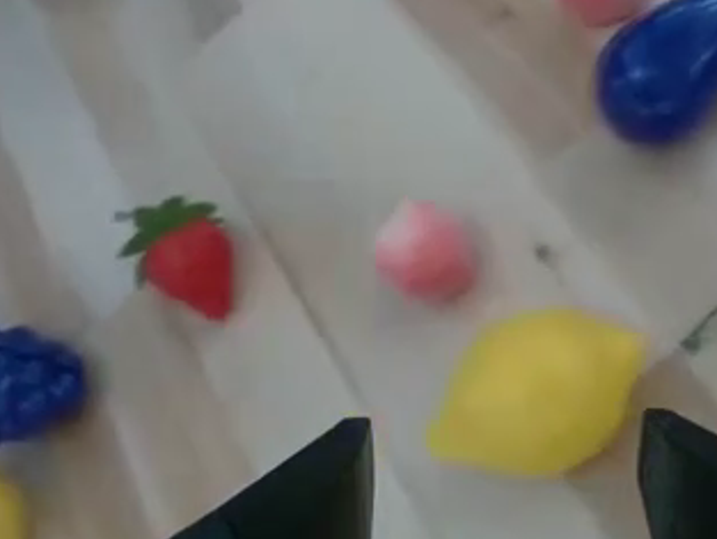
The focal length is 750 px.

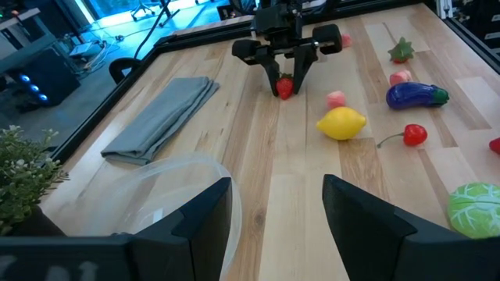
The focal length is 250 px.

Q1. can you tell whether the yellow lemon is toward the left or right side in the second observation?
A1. Right

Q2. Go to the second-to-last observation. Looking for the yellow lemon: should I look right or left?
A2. Right

